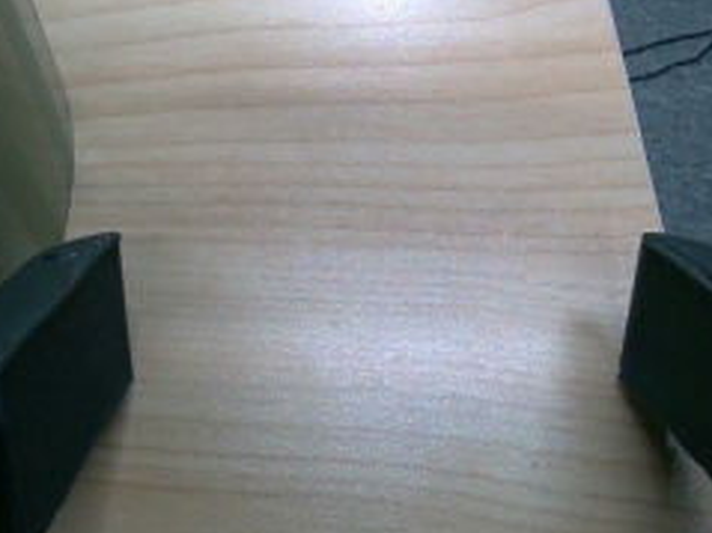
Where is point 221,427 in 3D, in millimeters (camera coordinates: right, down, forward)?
(-21, 25, 101)

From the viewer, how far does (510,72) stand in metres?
0.133

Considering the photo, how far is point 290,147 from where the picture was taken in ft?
0.403

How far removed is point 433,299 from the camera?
0.111m

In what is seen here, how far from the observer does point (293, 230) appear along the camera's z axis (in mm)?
115

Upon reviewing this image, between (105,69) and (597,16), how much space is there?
0.347 feet

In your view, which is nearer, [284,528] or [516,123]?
[284,528]

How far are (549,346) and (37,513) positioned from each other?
0.078 metres

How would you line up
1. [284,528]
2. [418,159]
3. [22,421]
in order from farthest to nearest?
[418,159] > [284,528] > [22,421]

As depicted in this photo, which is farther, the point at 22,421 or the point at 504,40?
the point at 504,40

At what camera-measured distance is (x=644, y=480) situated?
0.101m

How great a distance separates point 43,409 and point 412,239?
0.068 meters

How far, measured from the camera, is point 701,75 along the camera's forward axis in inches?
38.70

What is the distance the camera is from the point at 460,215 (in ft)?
0.388

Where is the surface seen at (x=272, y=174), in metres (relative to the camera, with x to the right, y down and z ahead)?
(-0.016, -0.017, 0.120)

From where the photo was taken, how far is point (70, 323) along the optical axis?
0.073m

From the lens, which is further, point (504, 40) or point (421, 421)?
point (504, 40)

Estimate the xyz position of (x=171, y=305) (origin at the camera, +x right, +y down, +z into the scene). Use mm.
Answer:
(-31, 7, 109)

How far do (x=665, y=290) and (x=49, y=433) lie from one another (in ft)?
0.242

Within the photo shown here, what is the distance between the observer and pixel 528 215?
0.390 feet

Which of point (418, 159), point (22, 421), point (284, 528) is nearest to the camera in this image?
point (22, 421)

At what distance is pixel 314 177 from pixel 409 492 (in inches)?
2.24

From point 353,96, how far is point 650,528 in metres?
0.089
